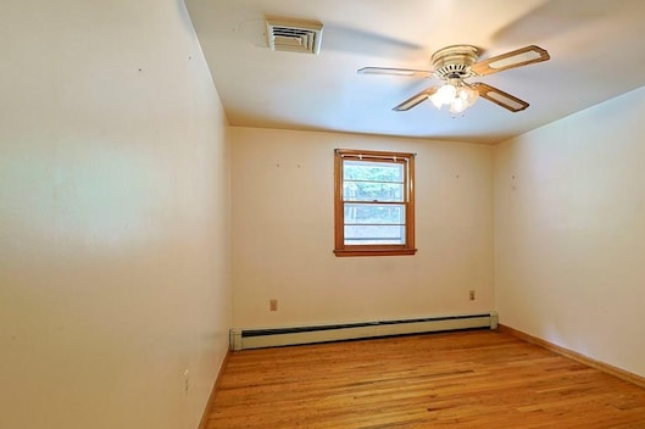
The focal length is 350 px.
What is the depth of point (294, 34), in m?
1.843
